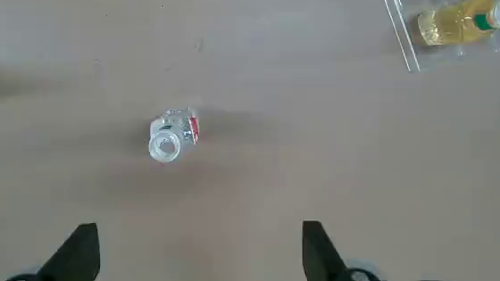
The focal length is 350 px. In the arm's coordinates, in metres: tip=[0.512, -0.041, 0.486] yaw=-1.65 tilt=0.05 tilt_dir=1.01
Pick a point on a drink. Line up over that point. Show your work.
Drink: pixel (170, 137)
Going straight down, the gripper lands at: (230, 108)
Offset right in the picture ≈ -0.072 m
Offset up in the picture ≈ -0.017 m
Picture right, in the arm's axes = (cos(yaw), sin(yaw)) = (cos(-1.65), sin(-1.65)) = (-0.079, -0.997)
Picture up, in the arm's axes = (-sin(yaw), cos(yaw)) = (0.997, -0.079)
Move = offset right · picture right + offset up · picture up = -0.072 · (-0.079, -0.997) + (-0.017) · (0.997, -0.079) = (-0.011, 0.073) m
Goal = tip + move = (0.512, -0.041) + (-0.011, 0.073) = (0.501, 0.032) m
Distance to move = √((-0.011)² + 0.073²) = 0.074 m
Lined up before the move (within 0.02 m)? 0.074 ≥ 0.02, so no
